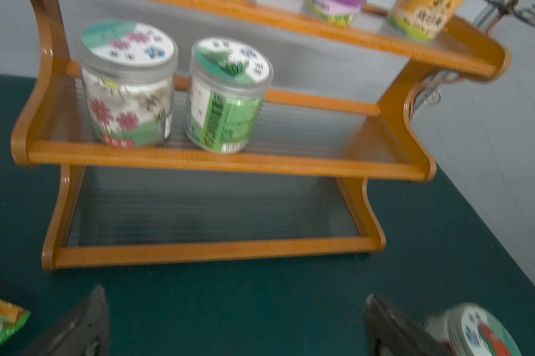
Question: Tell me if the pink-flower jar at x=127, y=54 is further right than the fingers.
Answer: No

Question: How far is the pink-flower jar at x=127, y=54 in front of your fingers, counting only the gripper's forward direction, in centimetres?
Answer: 16.2

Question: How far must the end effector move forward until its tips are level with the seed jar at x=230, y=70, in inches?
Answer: 7.3

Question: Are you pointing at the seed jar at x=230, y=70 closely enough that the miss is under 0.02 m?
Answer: No

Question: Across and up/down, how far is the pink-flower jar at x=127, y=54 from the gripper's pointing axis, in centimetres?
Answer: left 8.9 / up 6.5

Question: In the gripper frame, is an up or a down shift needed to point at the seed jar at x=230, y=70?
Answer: up

